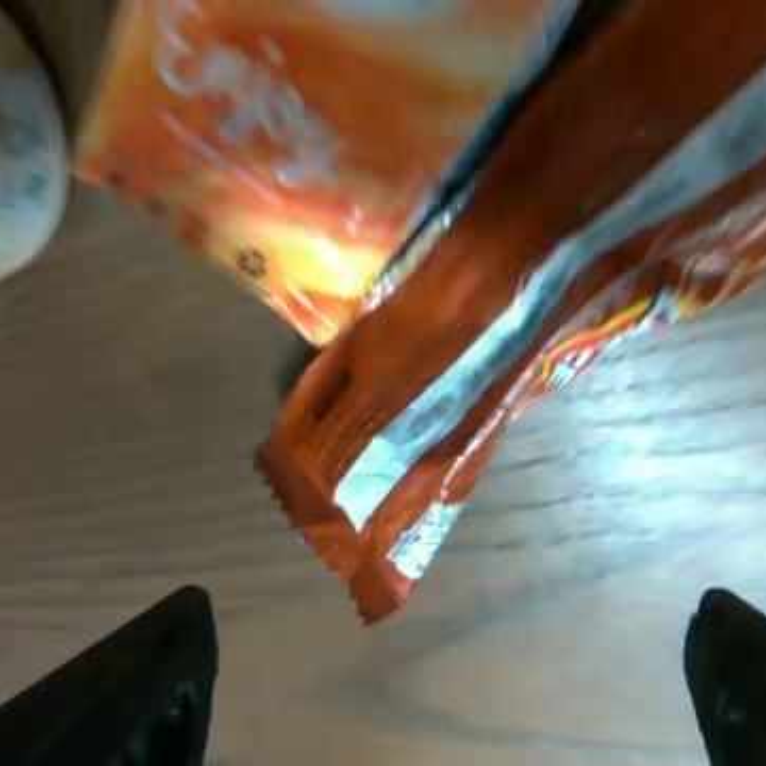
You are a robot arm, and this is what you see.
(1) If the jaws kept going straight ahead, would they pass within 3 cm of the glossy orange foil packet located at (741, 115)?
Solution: no
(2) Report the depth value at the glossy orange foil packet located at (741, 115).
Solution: 9.4 cm
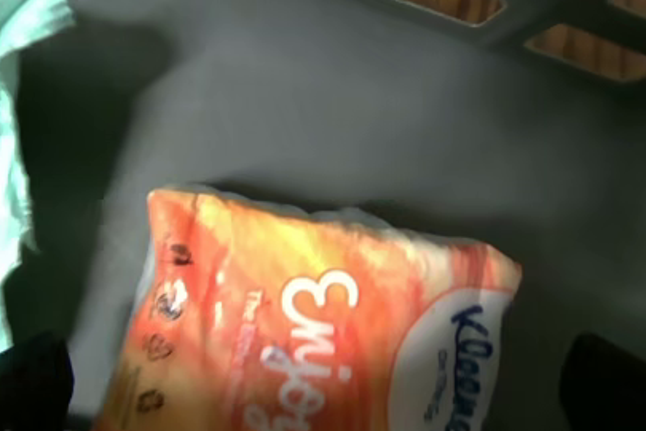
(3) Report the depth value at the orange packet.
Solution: 8.8 cm
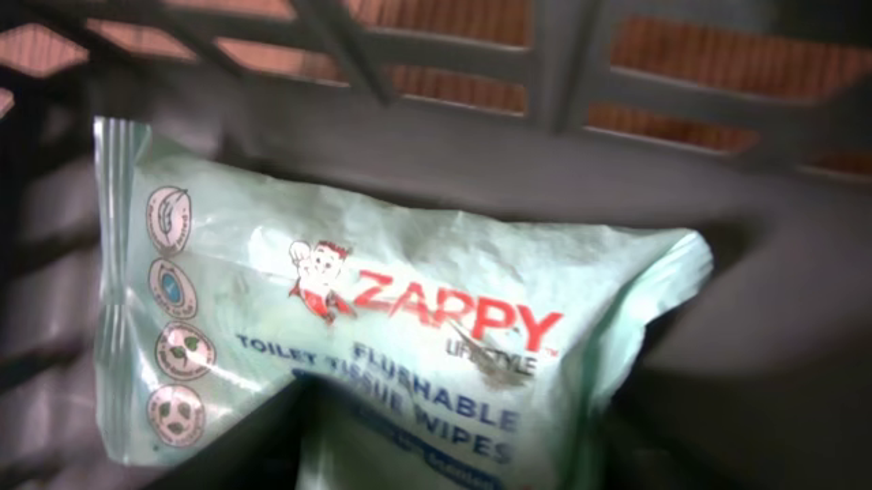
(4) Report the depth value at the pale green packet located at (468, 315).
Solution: 7.1 cm
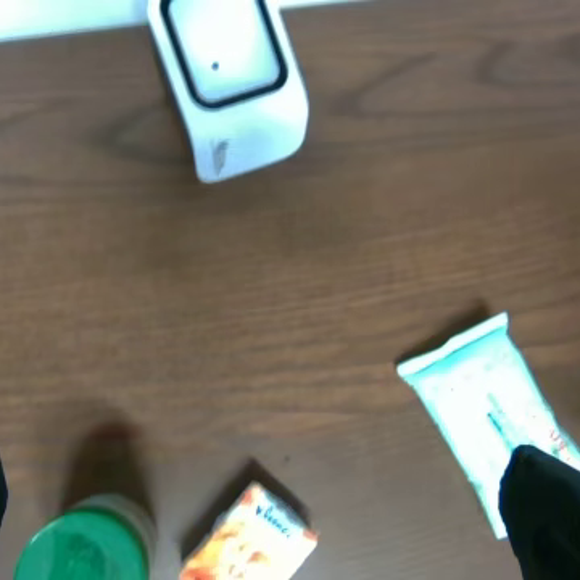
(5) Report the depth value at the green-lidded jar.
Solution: 26.0 cm
